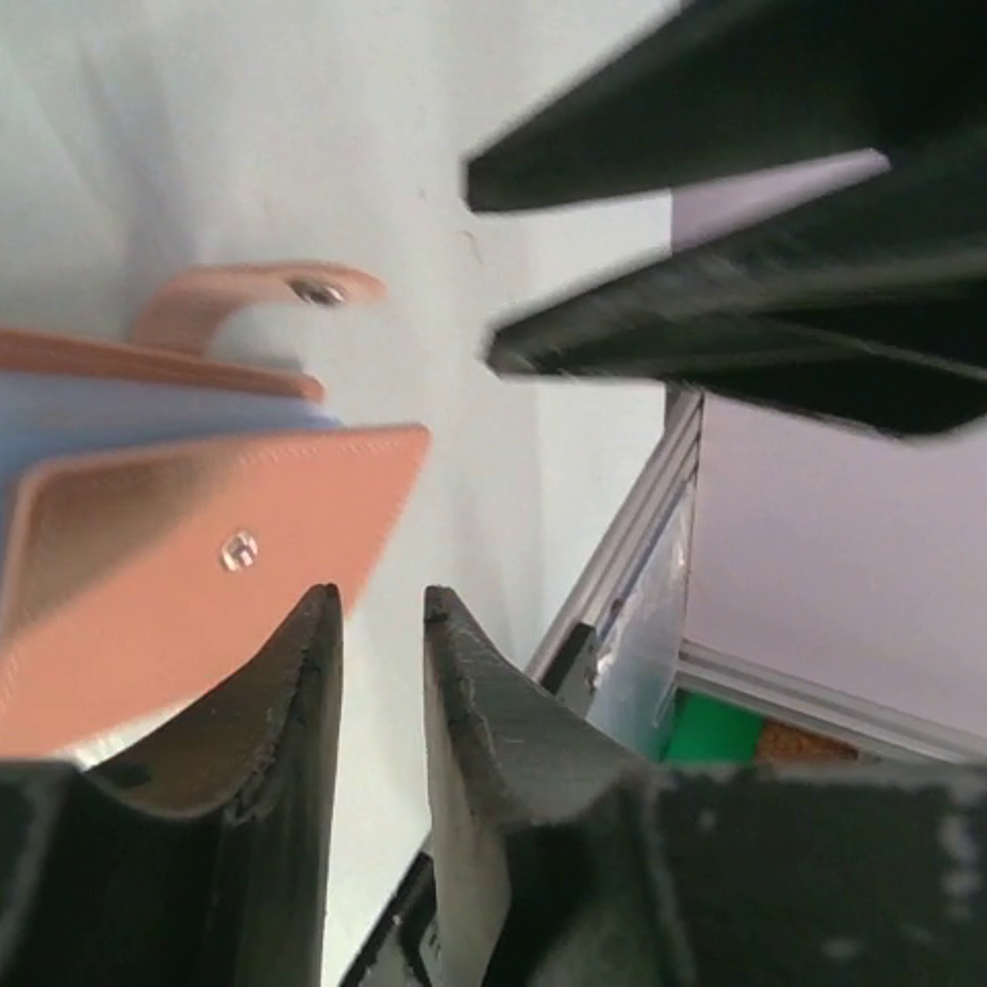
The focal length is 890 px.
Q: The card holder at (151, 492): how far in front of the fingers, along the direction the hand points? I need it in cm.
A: About 1.7 cm
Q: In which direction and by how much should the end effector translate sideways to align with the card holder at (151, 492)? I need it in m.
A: 0.040 m to the left
